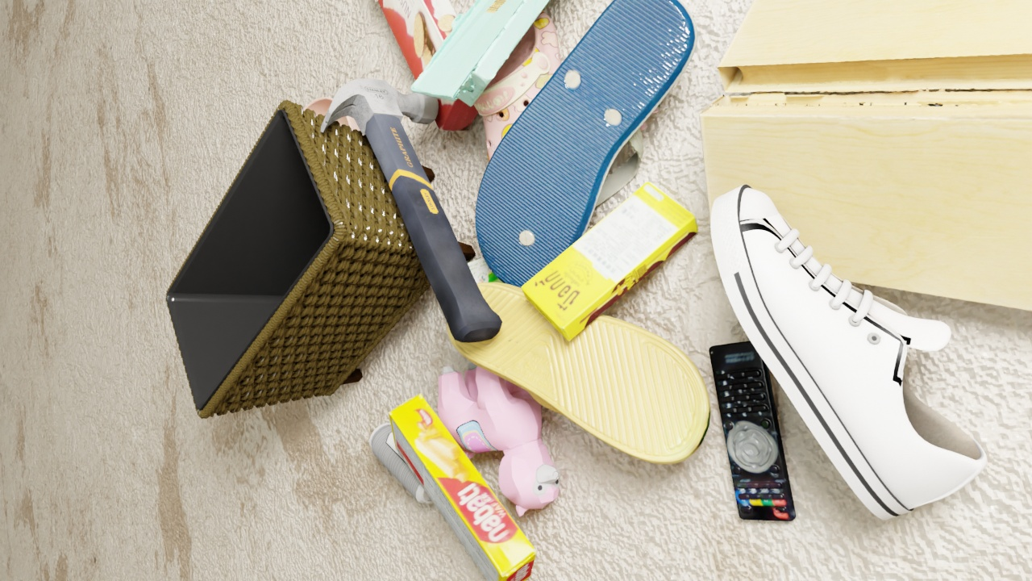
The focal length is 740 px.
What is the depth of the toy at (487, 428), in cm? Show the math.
Edges: (445, 367), (555, 499)
Real span parallel to the image plane ≈ 17.1 cm
Span in the image = sqrt((555 - 445)^2 + (499 - 367)^2) = 172 px
Distance from the camera = focal length * real span / span in the image = 740 * 17.1 / 172 = 73.6 cm
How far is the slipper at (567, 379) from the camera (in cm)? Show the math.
Edges: (477, 286), (709, 402)
Real span parallel to the image plane ≈ 23.3 cm
Span in the image = sqrt((709 - 477)^2 + (402 - 286)^2) = 259 px
Distance from the camera = focal length * real span / span in the image = 740 * 23.3 / 259 = 66.6 cm
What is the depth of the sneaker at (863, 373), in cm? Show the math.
Edges: (741, 185), (950, 496)
Real span parallel to the image plane ≈ 24.5 cm
Span in the image = sqrt((950 - 741)^2 + (496 - 185)^2) = 375 px
Distance from the camera = focal length * real span / span in the image = 740 * 24.5 / 375 = 48.3 cm
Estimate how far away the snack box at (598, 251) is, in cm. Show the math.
Edges: (545, 318), (678, 202)
Real span parallel to the image plane ≈ 15.1 cm
Span in the image = sqrt((678 - 545)^2 + (318 - 202)^2) = 176 px
Distance from the camera = focal length * real span / span in the image = 740 * 15.1 / 176 = 63.5 cm
